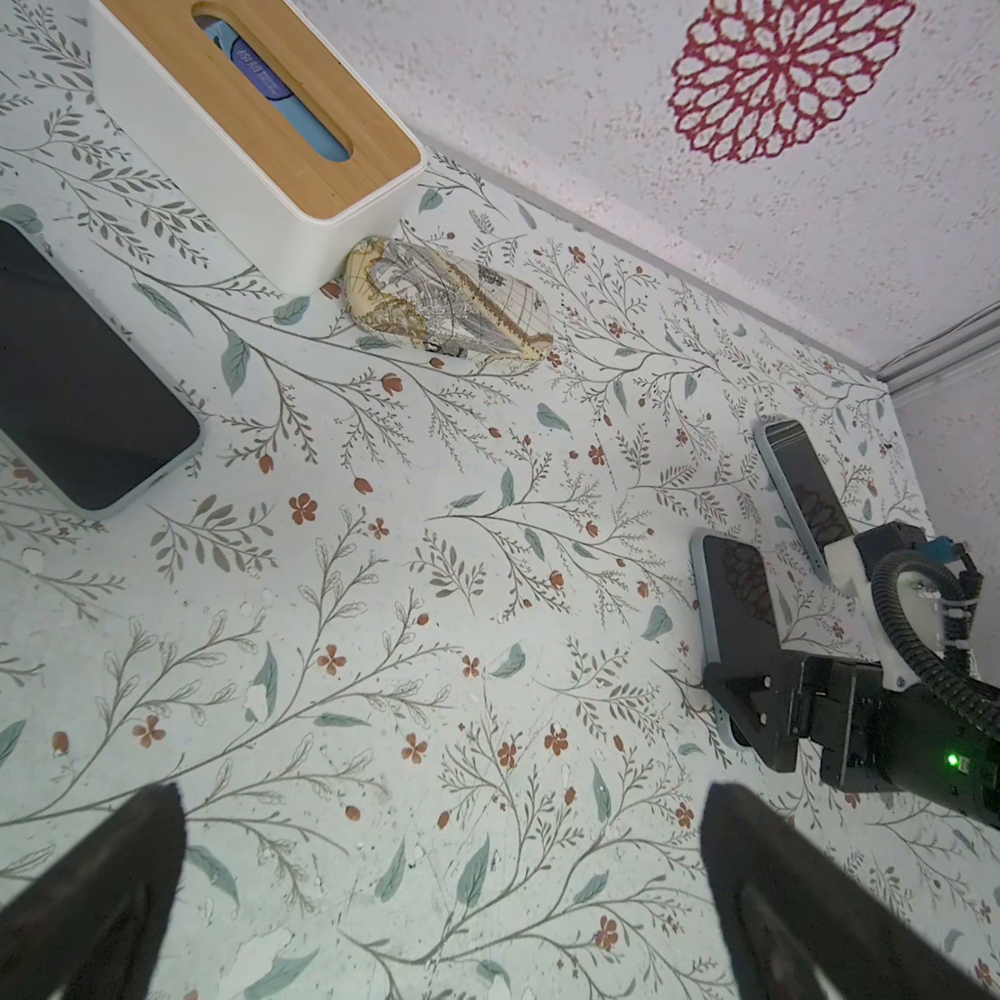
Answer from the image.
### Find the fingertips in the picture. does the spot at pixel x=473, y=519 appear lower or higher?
The spot at pixel x=473, y=519 is higher in the picture.

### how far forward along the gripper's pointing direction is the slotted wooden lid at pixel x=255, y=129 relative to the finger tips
About 11.9 inches, forward only.

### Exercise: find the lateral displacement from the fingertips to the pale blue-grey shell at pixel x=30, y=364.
Just about 7.9 inches left.

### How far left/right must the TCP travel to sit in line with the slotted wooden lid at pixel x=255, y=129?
Just about 4.3 inches left.

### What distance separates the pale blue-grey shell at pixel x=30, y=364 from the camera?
Its depth is about 10.5 inches.

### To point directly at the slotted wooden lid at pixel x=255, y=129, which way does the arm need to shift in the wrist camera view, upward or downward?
Shift up.

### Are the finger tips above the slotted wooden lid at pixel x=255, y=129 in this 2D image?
No.

